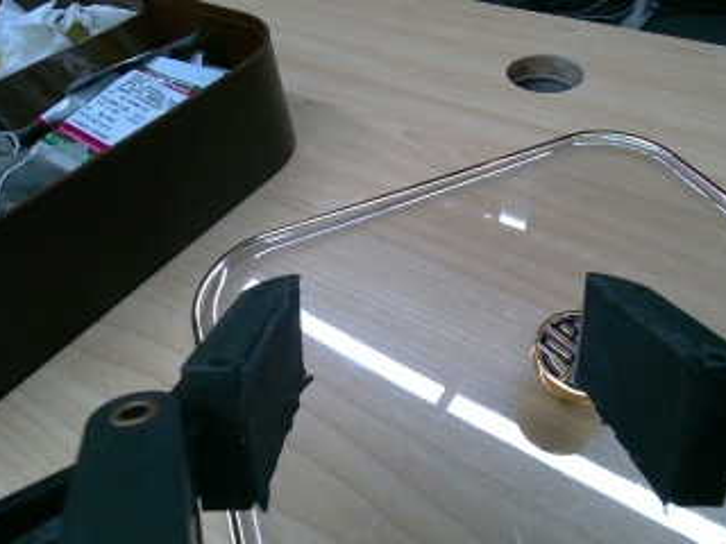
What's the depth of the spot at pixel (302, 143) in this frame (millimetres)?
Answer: 297
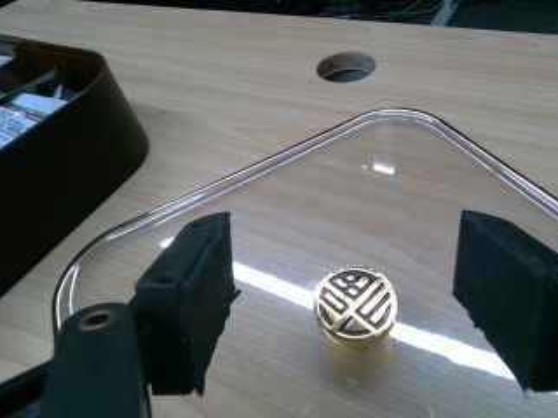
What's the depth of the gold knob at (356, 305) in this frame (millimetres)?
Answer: 146
